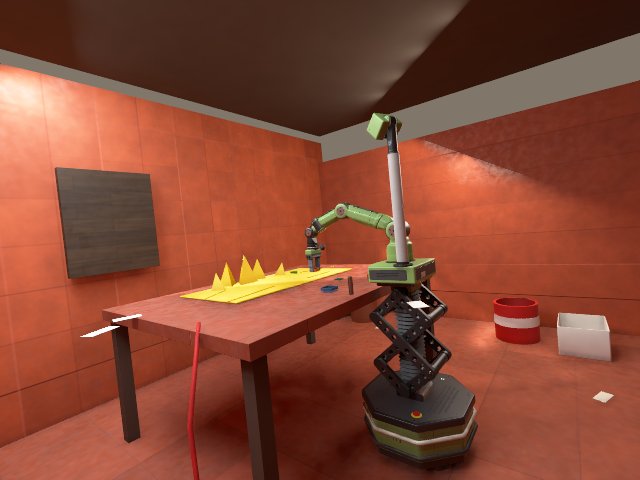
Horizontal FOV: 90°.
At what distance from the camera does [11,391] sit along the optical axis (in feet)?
6.428

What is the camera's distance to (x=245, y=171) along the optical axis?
3.476 meters

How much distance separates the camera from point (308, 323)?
1.256 meters

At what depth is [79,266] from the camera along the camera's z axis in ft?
7.153

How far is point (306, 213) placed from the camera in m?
4.245

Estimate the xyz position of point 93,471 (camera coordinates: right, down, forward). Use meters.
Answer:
(-1.160, 1.185, 1.629)

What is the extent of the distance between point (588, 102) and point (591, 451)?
8.755 ft

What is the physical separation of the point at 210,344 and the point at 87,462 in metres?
1.288

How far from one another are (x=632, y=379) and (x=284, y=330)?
2.323m

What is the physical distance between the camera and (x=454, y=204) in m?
3.420

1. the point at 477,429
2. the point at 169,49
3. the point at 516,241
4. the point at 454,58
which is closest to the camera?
the point at 477,429

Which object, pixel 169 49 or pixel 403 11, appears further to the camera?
pixel 169 49

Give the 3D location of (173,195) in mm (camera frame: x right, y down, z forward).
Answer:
(-1302, -395, 2828)

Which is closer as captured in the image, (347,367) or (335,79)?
(347,367)

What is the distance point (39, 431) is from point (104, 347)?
574 mm

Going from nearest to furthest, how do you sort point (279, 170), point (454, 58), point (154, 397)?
point (154, 397) → point (454, 58) → point (279, 170)

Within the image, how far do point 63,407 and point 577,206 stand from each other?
14.071 feet

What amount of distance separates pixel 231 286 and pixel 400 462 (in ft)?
4.504

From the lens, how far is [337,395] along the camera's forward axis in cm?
214.1

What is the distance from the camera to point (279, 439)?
174.3 centimetres

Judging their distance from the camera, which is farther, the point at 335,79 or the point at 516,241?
the point at 516,241

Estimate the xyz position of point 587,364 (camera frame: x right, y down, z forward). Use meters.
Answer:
(1.882, 0.876, 2.239)

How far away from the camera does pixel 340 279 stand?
2.074m
